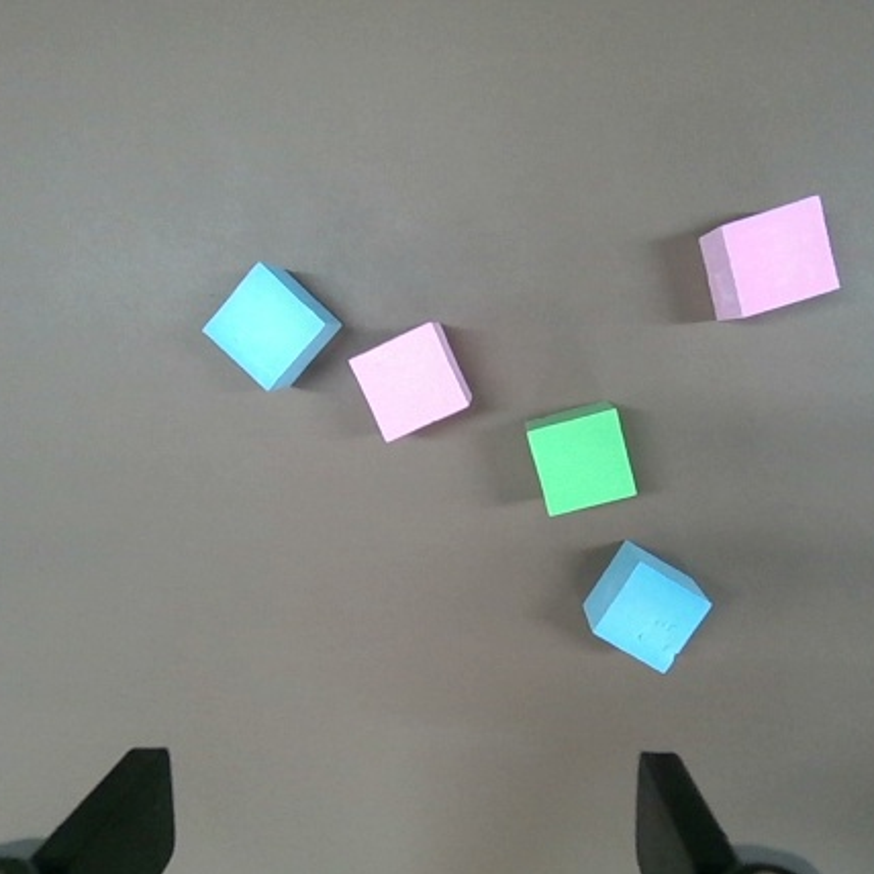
To line up with the pink block @ (766,260), the gripper should sidestep right.
Gripper direction (vertical, image) to get closer to the light blue block @ (272,325): up.
In the image, the sideways direction toward the light blue block @ (272,325) for the gripper is left.
